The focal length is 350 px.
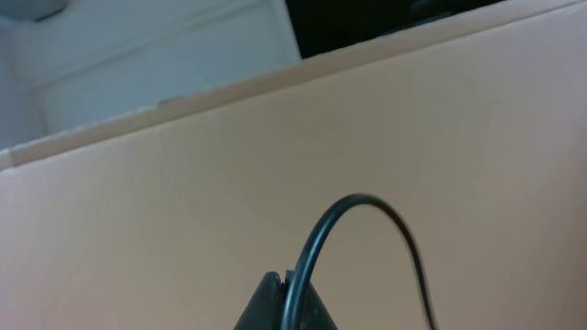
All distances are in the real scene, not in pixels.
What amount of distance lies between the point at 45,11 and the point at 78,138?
230.3 cm

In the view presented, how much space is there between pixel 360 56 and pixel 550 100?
28.2 cm

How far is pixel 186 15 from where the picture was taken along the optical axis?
211.7 cm

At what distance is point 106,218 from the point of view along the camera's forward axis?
590 mm

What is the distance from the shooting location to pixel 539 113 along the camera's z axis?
0.507m

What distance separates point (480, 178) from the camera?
52.4cm

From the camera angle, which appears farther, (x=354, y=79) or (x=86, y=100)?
(x=86, y=100)

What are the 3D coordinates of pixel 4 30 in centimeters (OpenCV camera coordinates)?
(-196.1, -91.3, 227.7)

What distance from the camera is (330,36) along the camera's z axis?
209.7 centimetres

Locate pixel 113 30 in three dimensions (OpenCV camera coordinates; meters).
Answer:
(-1.161, -0.868, 2.184)

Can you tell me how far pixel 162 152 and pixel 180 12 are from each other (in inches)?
73.51

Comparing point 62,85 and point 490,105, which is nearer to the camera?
point 490,105

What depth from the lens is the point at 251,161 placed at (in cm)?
56.0

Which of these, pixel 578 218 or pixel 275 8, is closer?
pixel 578 218

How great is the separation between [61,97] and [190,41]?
0.977 m

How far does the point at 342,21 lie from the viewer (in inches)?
81.97

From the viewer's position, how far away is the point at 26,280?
611 mm
